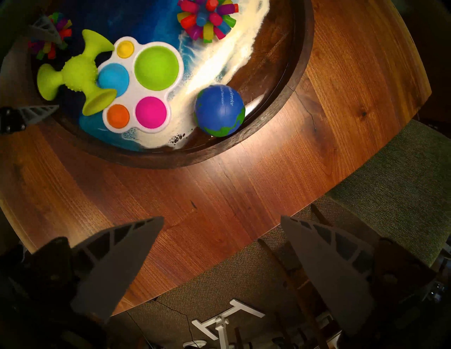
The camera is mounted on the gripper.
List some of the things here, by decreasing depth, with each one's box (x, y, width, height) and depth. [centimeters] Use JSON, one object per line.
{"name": "white metal stand", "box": [192, 299, 73, 50], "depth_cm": 132.5}
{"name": "round wooden tray", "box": [54, 0, 260, 169], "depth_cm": 23.8}
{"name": "white pop fidget toy", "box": [97, 37, 87, 96], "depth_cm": 21.1}
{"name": "blue globe ball", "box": [97, 63, 32, 34], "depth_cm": 20.7}
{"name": "blue globe ball", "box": [195, 85, 50, 52], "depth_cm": 18.8}
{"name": "green suction cup toy", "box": [37, 30, 80, 86], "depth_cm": 16.8}
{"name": "multicolored spiky ball", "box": [177, 0, 62, 43], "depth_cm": 16.0}

